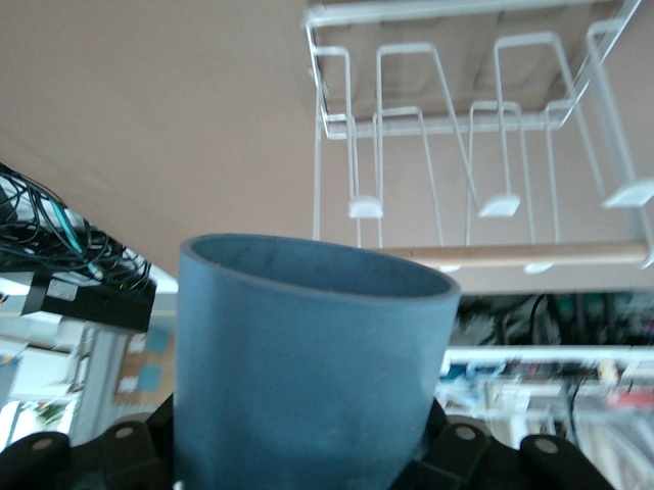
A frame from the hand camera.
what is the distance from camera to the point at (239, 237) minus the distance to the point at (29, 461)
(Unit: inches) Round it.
Approximately 2 in
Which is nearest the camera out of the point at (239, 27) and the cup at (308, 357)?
The cup at (308, 357)
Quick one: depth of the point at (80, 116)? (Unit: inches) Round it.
Approximately 16 in
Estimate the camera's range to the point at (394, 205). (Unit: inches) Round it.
Approximately 22 in
